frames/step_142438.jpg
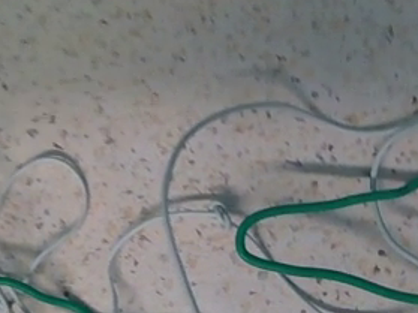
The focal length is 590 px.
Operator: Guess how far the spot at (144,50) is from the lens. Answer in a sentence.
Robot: The range from the camera to the spot at (144,50) is 20.2 centimetres.
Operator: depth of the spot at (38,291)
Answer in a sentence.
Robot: Seen from the camera, the spot at (38,291) lies at a depth of 20.8 centimetres.
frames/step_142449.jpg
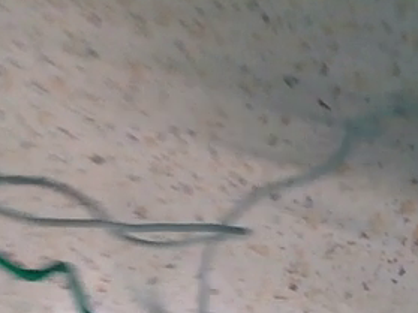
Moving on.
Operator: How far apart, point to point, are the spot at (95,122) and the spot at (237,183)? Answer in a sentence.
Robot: The distance separating the spot at (95,122) and the spot at (237,183) is roughly 5.5 centimetres.
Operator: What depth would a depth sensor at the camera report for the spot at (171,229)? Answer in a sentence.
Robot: In camera coordinates, the spot at (171,229) has a depth of 19.0 centimetres.
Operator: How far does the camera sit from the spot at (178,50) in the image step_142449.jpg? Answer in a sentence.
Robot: The distance from the camera to the spot at (178,50) in the image step_142449.jpg is 18.8 centimetres.
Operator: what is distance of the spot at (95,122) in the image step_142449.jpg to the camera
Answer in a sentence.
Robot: The spot at (95,122) in the image step_142449.jpg has a depth from the camera of 19.9 centimetres.
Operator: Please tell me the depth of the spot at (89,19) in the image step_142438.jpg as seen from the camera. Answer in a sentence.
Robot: Measured from the camera, the spot at (89,19) in the image step_142438.jpg is 20.7 centimetres away.
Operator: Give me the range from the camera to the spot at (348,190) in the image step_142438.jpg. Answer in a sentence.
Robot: The spot at (348,190) in the image step_142438.jpg sits 18.7 centimetres from the camera.
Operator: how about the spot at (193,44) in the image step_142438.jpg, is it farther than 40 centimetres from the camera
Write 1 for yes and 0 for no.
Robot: 0
